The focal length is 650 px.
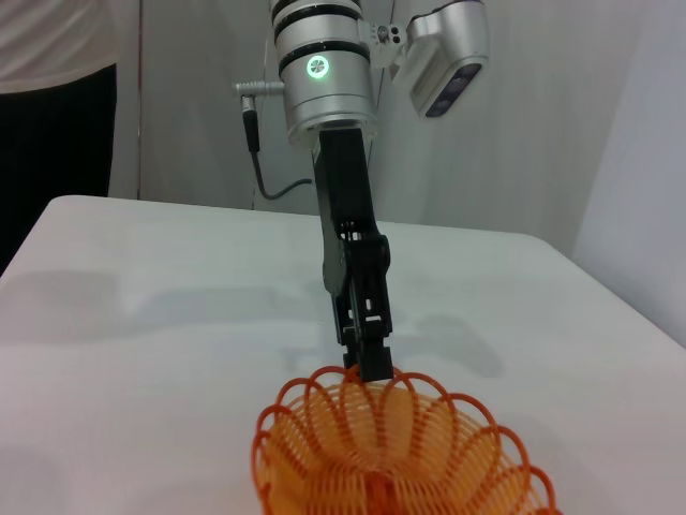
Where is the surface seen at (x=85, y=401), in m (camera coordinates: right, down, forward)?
(-0.160, 0.086, 0.395)

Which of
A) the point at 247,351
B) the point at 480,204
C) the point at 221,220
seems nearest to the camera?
the point at 247,351

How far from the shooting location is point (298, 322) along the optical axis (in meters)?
0.533

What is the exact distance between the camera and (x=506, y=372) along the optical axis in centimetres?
52.1

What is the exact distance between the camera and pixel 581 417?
0.481m

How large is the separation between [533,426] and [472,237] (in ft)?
1.282

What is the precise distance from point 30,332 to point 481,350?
34.6 centimetres

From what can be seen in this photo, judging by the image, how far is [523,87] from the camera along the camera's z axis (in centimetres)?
99.5

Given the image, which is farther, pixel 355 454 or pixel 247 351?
pixel 247 351

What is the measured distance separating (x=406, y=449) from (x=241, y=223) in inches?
16.16

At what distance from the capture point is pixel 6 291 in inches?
19.53

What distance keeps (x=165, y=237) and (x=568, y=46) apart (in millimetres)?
606

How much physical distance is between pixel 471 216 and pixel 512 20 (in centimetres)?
32.2

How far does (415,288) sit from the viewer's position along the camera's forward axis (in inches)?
25.24

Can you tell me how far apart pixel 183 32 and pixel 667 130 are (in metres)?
0.982

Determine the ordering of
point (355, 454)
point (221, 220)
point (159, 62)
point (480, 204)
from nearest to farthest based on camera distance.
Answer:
point (355, 454) < point (221, 220) < point (480, 204) < point (159, 62)

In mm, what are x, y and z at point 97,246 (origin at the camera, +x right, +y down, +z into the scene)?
(-231, -12, 596)

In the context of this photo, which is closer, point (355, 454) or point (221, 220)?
point (355, 454)

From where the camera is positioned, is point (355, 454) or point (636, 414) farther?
point (636, 414)

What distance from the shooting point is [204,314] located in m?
0.517

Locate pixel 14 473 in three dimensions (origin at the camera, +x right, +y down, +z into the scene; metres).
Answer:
(-0.171, 0.109, 0.333)

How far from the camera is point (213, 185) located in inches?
59.04

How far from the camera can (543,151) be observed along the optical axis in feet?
3.072
